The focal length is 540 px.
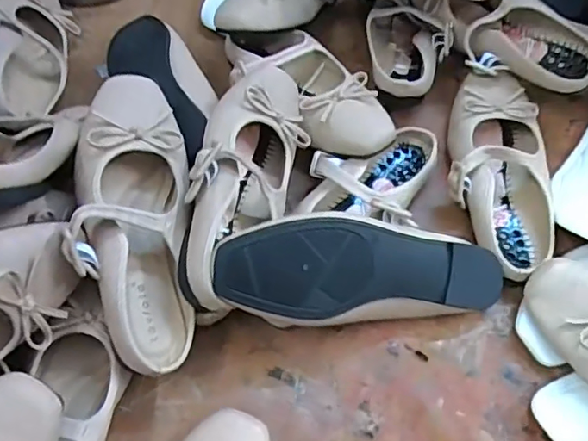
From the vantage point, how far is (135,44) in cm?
57.3

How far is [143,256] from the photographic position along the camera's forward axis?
43.0 centimetres

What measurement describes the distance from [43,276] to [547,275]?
1.295 feet

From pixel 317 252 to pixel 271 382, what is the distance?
0.391 ft

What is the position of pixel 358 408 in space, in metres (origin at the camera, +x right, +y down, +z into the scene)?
(0.051, 0.149, 0.427)

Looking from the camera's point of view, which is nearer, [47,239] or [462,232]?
[47,239]

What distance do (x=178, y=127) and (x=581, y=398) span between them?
0.390 meters

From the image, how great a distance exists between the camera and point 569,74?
541mm

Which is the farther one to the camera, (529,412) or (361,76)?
(361,76)

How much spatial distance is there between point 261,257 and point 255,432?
4.91 inches

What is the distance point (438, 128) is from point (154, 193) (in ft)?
1.016

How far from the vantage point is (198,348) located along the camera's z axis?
448 mm

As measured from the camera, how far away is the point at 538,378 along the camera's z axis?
443 mm

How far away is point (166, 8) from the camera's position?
0.670 metres

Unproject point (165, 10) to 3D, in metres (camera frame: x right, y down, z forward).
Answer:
(-0.158, -0.259, 0.664)

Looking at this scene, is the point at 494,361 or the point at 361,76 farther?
the point at 361,76

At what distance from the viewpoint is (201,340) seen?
0.450 metres

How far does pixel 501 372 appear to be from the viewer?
17.51 inches

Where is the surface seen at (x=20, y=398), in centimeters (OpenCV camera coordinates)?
(-17.3, 11.2, 34.0)

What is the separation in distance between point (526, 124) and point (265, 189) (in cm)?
27.9

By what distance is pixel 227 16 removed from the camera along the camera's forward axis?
560 mm

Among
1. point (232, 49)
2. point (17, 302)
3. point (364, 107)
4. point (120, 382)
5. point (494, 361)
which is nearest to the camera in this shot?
point (17, 302)

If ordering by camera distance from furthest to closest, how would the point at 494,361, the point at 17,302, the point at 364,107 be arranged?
the point at 364,107 → the point at 494,361 → the point at 17,302
